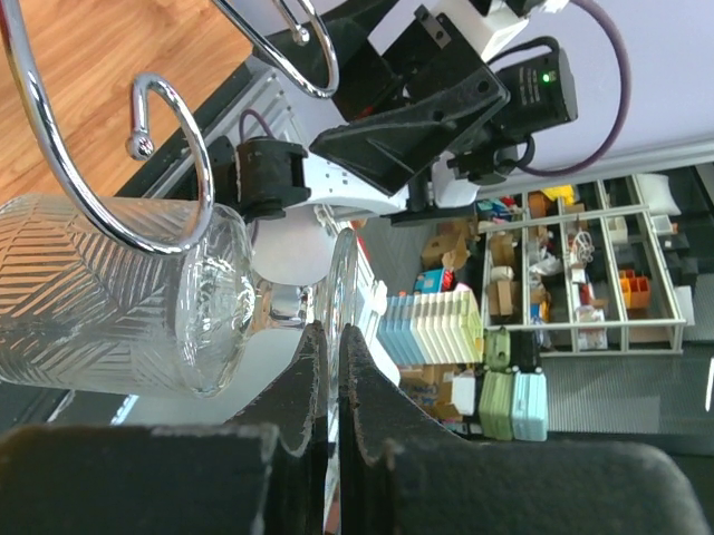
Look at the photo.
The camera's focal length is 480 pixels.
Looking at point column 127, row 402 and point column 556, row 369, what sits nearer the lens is point column 127, row 402.
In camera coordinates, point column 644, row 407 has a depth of three hundred ninety-three centimetres.
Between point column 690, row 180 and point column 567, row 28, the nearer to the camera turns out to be point column 567, row 28.
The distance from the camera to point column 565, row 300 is four hundred thirty-six centimetres.
